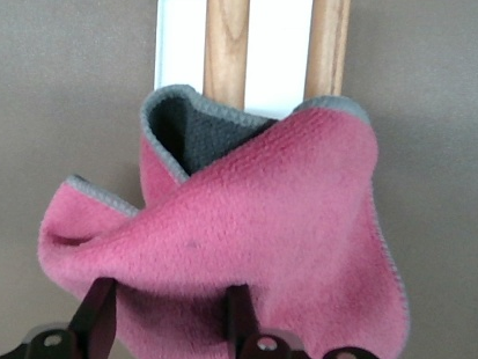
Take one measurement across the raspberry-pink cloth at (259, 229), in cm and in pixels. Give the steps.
Physical span ≈ 12.4 cm
Edges: (71, 291), (372, 193)
Apparent span = √((372 - 71)² + (291 - 193)²) = 317 px
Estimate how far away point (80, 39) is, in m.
0.278
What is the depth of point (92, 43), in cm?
27.8
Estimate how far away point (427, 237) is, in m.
0.295
